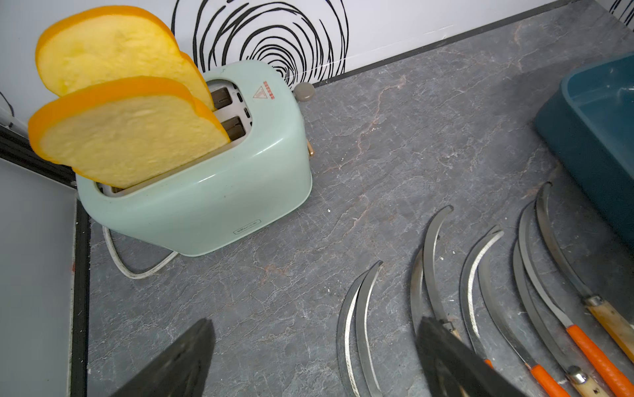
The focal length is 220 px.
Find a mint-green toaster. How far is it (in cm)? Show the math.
Pixel: (216, 199)
Endpoints: (131, 236), (296, 103)
Span in the image = sqrt((296 - 131)^2 + (236 - 103)^2) = 212 px
Actual span: about 20.9 cm
Distance from the camera = focal length * actual span / span in the image = 220 * 20.9 / 212 = 21.7 cm
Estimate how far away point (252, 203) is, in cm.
26.3
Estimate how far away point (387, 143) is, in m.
0.392
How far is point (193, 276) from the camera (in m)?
0.328
